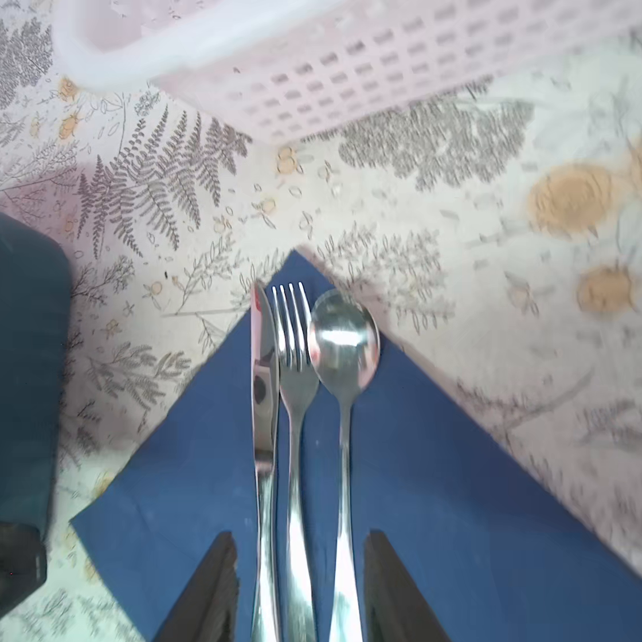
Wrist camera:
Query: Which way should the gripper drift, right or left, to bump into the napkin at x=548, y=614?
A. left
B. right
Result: B. right
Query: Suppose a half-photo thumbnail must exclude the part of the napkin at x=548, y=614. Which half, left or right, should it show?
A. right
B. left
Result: B. left
